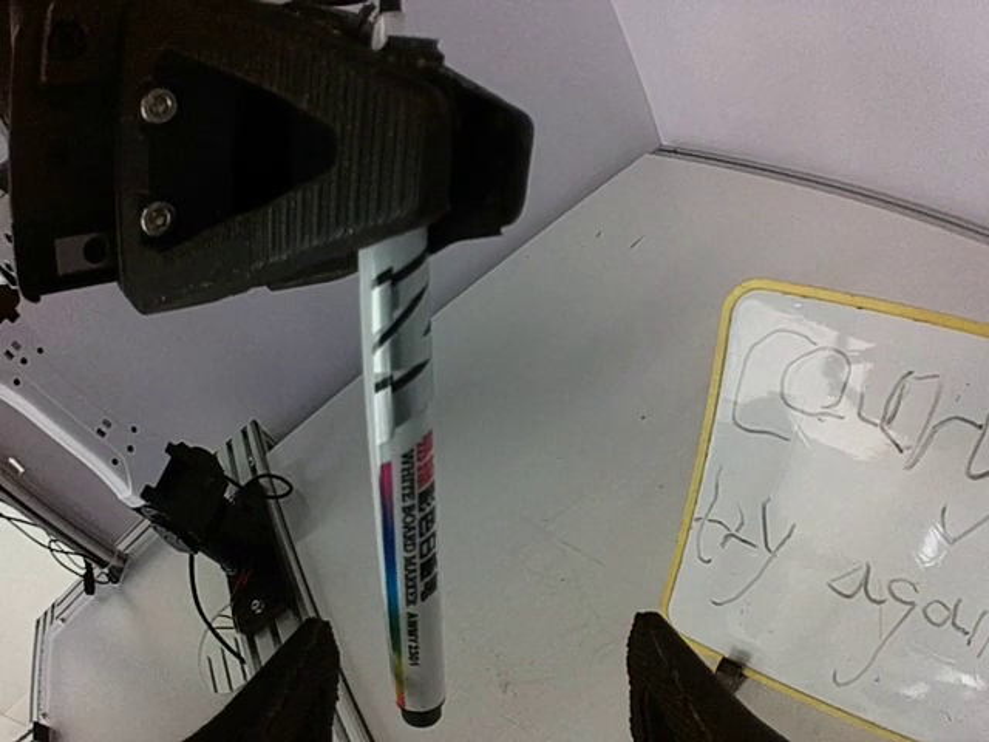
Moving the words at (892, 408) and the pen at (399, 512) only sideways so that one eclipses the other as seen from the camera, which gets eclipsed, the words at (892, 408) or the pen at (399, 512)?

the words

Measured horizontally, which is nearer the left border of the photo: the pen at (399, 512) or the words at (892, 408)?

the pen

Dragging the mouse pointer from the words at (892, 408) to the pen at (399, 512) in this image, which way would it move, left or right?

left

